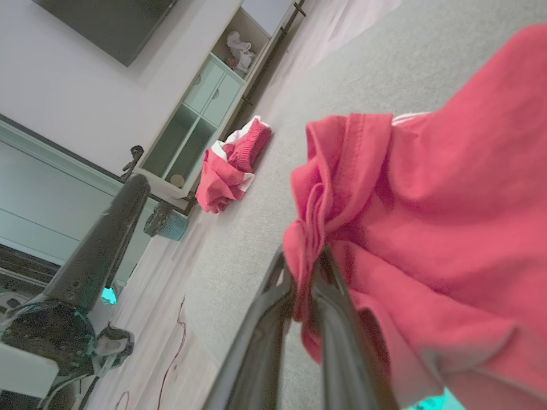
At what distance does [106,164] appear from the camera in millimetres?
2226

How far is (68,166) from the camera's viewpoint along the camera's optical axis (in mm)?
2355

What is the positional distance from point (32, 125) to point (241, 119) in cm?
150.9

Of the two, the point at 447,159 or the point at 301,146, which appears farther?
the point at 301,146

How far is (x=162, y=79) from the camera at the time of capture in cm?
238.9

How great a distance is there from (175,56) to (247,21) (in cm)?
66.0

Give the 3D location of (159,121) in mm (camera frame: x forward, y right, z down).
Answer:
(2362, -899, -663)

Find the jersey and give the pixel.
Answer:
(311, 227)

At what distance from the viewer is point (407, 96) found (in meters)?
0.206

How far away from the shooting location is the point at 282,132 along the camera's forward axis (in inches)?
16.07

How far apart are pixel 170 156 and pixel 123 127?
46.1 centimetres

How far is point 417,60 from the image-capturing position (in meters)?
0.219

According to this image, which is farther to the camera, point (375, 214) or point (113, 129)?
point (113, 129)

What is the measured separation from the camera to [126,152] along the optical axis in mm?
2269

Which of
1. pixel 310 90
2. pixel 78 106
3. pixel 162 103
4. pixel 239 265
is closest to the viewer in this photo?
pixel 239 265

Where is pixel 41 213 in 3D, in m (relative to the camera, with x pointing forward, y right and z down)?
(2.265, -1.777, 0.067)

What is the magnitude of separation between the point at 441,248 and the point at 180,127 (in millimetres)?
2306

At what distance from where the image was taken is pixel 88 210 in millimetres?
2427
